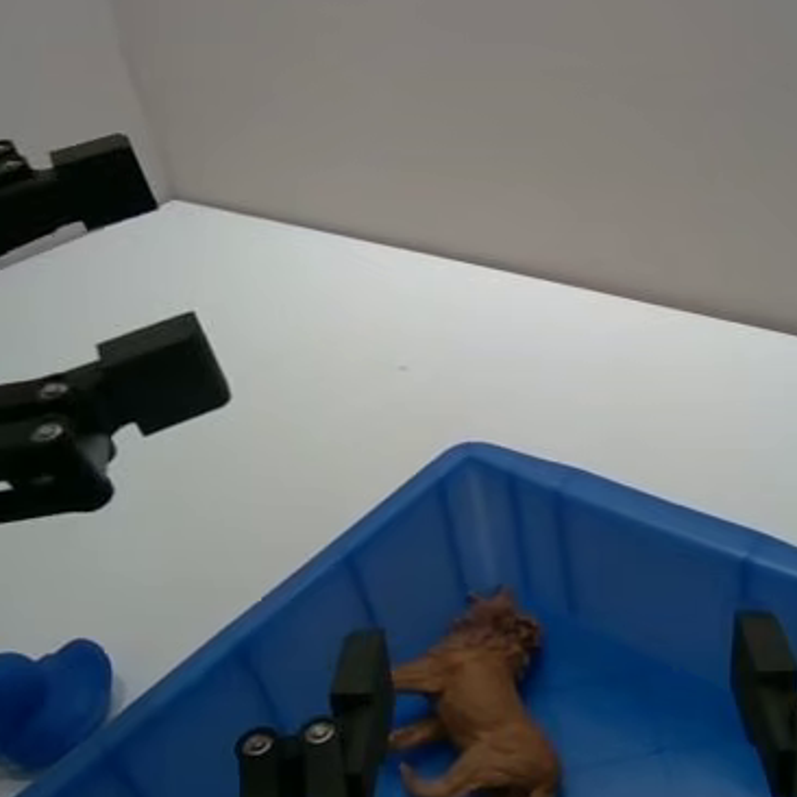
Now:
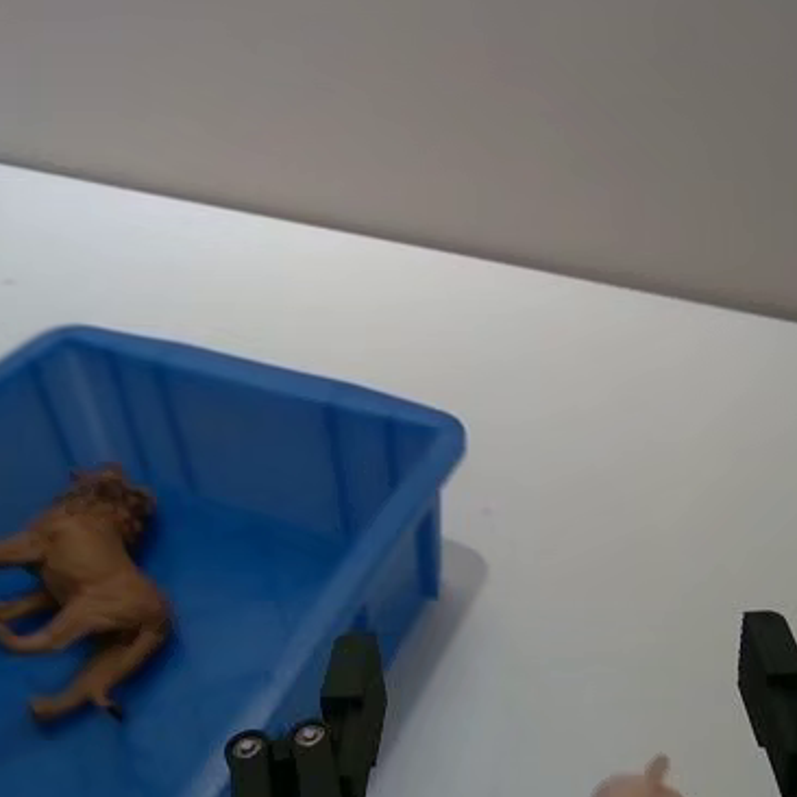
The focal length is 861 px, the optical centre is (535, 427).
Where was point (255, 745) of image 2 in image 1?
on the gripper
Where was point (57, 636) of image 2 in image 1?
[454, 787]
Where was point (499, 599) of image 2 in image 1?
out of view
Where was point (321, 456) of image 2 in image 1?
[727, 610]
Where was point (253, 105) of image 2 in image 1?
[633, 193]
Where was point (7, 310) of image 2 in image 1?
[401, 399]
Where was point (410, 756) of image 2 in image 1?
out of view
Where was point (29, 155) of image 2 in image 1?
[420, 243]
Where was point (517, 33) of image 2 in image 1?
out of view
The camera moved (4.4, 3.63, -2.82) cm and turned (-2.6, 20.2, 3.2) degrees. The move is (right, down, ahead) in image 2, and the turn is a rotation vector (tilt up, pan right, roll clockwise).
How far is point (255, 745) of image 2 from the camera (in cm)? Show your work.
Match in image 1: it moves with the camera, so can't triangulate
Depth ≈ 14.6 cm
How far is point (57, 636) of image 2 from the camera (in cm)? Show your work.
Match in image 1: (454, 787)
Lens distortion: small
With the camera's turn undone = (454, 787) rotated by (2.6, -20.2, -3.2) degrees = (150, 787)
Parallax in y = 787 - 636 = 151 px
Pixels from centre = 787 - 427 = 360 px
Depth = (focal length × move down - pixels from centre × move ahead) / parallax = (861 × 3.63 - 360 × (-2.82)) / 151 = (3125.43 - (-1015.2)) / 151 = 4140.63 / 151 = 27.4 cm
